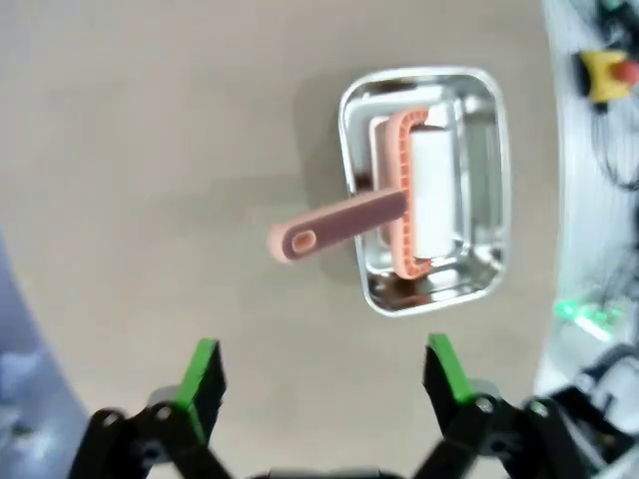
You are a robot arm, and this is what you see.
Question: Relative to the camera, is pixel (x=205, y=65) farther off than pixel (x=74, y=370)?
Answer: No.

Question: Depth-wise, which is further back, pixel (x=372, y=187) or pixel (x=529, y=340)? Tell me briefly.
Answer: Comparing pixel (x=372, y=187) with pixel (x=529, y=340), the object at greater depth is pixel (x=529, y=340).

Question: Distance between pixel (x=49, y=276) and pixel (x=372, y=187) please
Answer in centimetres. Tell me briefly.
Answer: The actual distance between pixel (x=49, y=276) and pixel (x=372, y=187) is close to 32.5 centimetres.

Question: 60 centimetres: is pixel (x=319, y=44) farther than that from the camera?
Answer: No.

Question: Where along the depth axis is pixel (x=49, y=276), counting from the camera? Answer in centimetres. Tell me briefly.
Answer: From the lens, pixel (x=49, y=276) is about 29.3 centimetres away.

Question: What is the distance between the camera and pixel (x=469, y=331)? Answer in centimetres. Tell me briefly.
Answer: In camera coordinates, pixel (x=469, y=331) has a depth of 37.1 centimetres.

